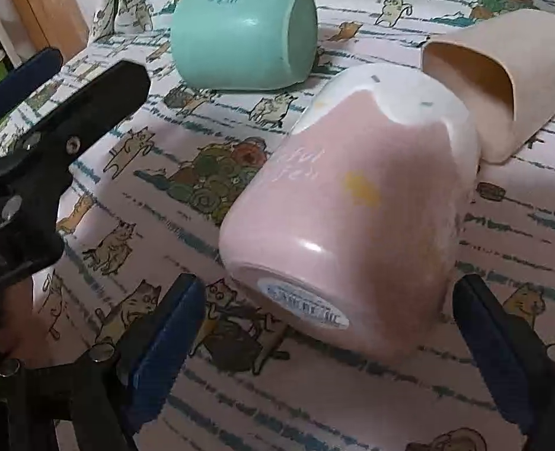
How far is point (x=284, y=354) located from point (x=123, y=356), in centimeters?

9.2 cm

Which of point (x=169, y=83) and point (x=329, y=445) is the camera farther from?

point (x=169, y=83)

Can you tell how far point (x=284, y=354) is from the camera, in centimeters?

16.0 cm

what is distance of point (x=123, y=356) to the camera
Report lengths in centimeters.

8.1 cm

distance from camera to point (x=489, y=219), in centimeters?

16.9 cm

Say which is nearer to the lens: point (x=16, y=195) or point (x=284, y=329).

point (x=16, y=195)

how far is it point (x=284, y=329) to point (x=489, y=219)
Report lengths in centimeters.

11.9 cm

